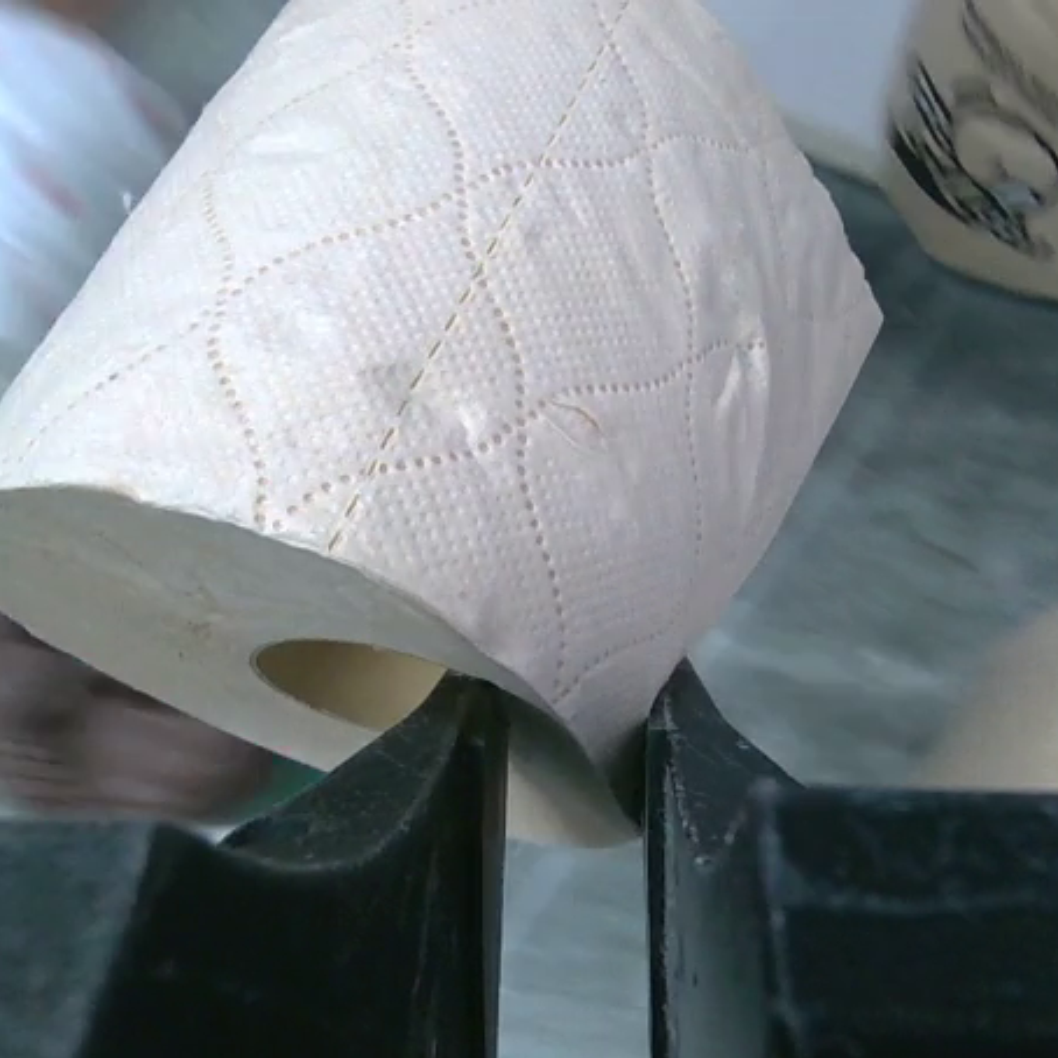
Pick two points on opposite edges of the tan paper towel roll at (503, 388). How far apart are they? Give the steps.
Actual span ≈ 9.4 cm
Opposite edges: (140, 208), (776, 524)
Apparent span = √((776 - 140)² + (524 - 208)²) = 710 px
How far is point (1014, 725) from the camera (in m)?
0.246
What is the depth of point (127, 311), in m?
0.099
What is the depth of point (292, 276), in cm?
9.7
